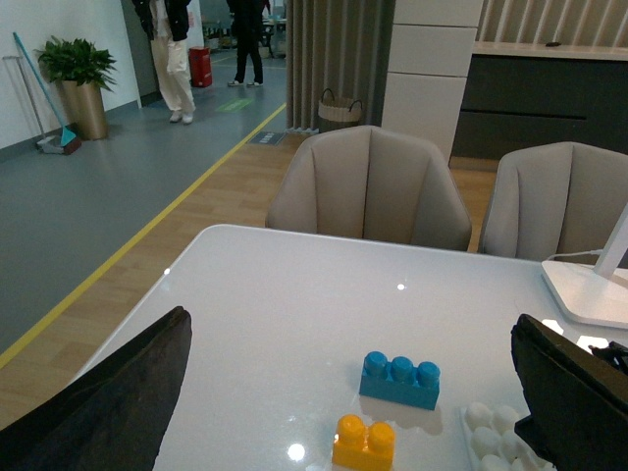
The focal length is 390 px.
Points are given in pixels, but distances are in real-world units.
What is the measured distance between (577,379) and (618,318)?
72.1 centimetres

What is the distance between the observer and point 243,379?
51.9 centimetres

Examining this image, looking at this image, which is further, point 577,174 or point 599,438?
point 577,174

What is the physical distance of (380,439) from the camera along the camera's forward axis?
384 millimetres

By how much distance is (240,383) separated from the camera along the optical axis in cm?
51.4

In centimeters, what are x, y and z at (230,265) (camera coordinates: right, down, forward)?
(-16.1, 4.7, 75.9)

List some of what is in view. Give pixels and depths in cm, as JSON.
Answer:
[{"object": "yellow block", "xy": [363, 443], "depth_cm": 39.1}, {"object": "blue brick", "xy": [399, 379], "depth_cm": 46.4}]

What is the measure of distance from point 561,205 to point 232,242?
0.71 m

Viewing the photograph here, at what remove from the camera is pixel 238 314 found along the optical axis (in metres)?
0.64

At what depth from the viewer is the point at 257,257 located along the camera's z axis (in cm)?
78.9

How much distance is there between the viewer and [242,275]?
0.73 m

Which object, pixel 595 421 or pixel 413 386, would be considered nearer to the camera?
pixel 595 421

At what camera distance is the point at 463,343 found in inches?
23.13

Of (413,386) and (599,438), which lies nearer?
(599,438)

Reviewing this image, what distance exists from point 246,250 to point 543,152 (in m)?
0.65

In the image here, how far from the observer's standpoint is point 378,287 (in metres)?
0.71

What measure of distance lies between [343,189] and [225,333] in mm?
439

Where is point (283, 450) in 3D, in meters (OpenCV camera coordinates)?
(-0.034, 0.233, 0.433)
